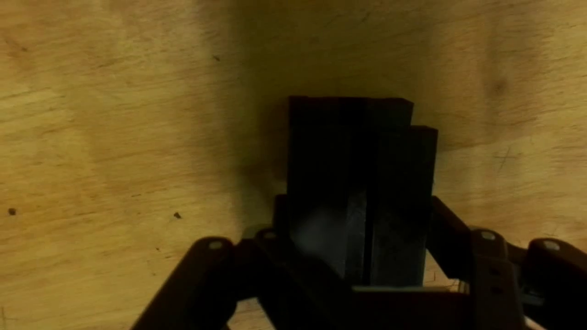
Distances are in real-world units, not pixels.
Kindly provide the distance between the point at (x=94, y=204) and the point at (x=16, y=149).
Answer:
0.05 m
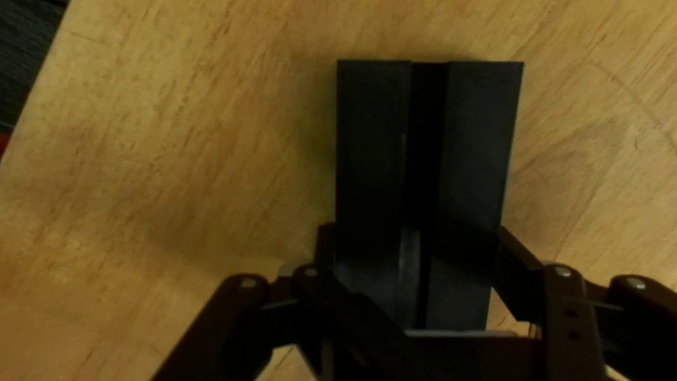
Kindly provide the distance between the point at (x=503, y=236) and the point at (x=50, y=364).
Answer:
0.21 m
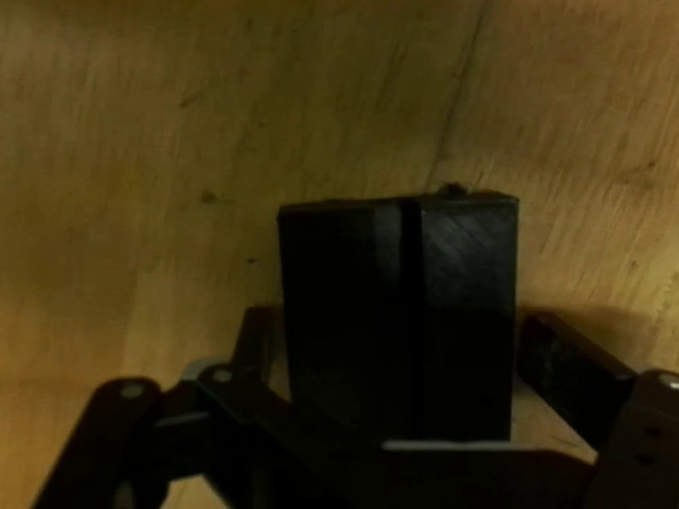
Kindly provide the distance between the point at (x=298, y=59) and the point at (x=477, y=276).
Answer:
0.08 m
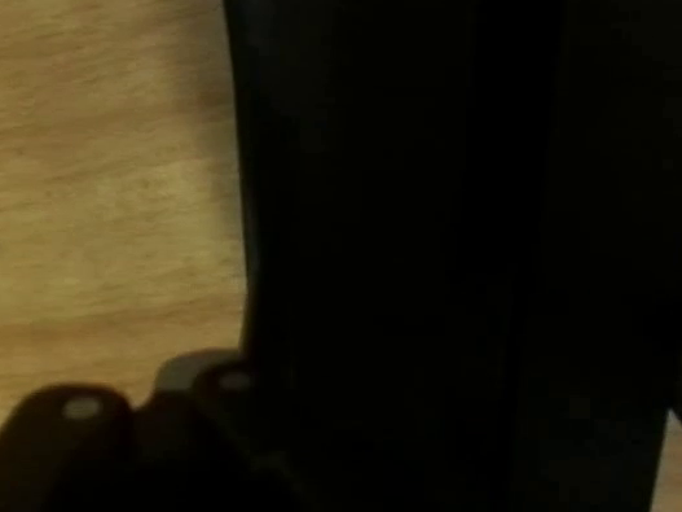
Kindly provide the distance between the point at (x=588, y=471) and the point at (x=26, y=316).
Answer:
0.14 m
